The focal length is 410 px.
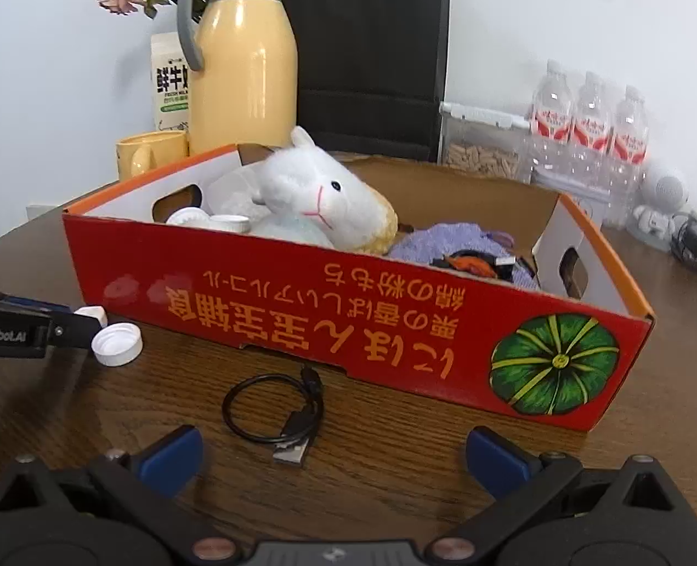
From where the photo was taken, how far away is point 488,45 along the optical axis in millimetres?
523

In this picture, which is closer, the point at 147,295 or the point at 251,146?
the point at 147,295

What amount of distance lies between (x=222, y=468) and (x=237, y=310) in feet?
0.264

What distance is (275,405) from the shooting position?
0.181 m

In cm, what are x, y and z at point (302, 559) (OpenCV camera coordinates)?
(-0.7, 4.0, 4.9)

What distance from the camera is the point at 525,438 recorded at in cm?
17.0

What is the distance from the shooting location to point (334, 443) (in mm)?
164

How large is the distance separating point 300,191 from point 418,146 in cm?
35.7

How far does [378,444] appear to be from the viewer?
16.5 cm

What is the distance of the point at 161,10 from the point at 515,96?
0.693 m

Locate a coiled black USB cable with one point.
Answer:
(275, 409)

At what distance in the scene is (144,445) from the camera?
0.152 metres

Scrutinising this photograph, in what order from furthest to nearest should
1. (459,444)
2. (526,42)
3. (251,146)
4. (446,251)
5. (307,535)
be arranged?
(526,42) > (251,146) > (446,251) > (459,444) > (307,535)

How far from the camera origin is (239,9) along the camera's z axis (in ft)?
1.268

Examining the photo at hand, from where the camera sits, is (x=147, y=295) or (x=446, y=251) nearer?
(x=147, y=295)

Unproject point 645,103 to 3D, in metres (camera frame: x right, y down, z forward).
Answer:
(0.460, -0.297, 0.466)

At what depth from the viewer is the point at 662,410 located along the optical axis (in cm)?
18.9

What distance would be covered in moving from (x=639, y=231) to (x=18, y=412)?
735 millimetres
